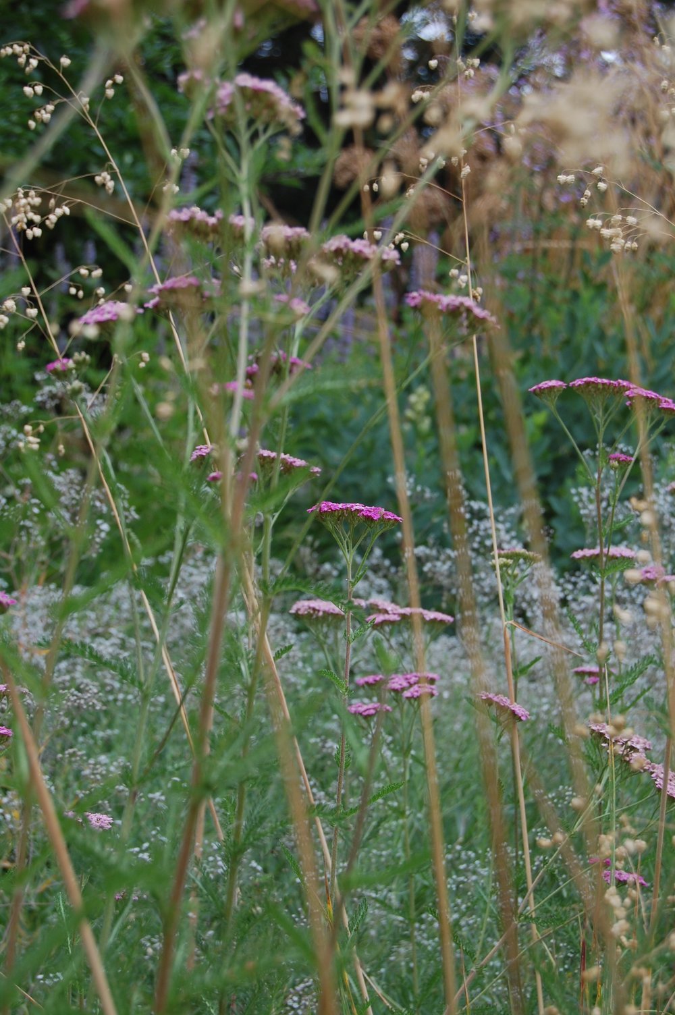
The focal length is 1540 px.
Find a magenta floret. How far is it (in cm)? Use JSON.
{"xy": [447, 304], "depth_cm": 99.4}
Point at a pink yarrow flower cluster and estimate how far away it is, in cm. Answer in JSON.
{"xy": [354, 513], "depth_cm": 104.8}
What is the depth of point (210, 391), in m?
0.775
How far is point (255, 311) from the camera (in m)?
0.739
